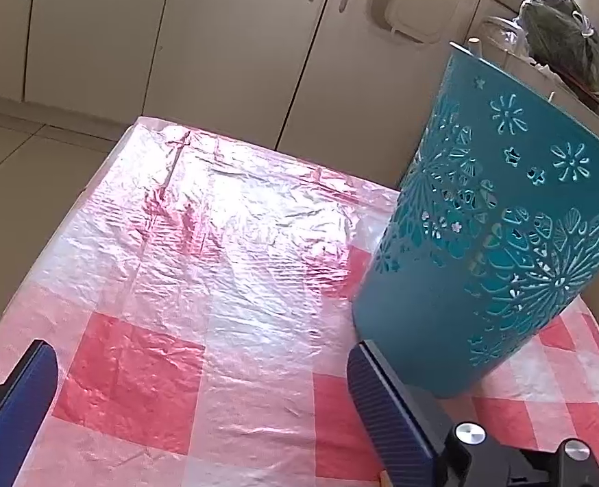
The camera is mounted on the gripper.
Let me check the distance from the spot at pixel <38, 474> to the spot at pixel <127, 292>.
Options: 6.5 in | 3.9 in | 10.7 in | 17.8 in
3.9 in
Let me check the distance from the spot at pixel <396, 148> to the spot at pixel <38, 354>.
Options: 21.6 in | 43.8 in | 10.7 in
43.8 in
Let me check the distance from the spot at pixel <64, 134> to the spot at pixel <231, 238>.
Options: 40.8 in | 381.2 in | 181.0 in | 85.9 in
40.8 in
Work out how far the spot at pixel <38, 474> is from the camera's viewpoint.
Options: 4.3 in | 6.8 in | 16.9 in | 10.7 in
4.3 in
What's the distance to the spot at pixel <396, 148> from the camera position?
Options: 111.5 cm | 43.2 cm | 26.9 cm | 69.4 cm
111.5 cm
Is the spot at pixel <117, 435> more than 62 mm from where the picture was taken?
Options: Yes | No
Yes
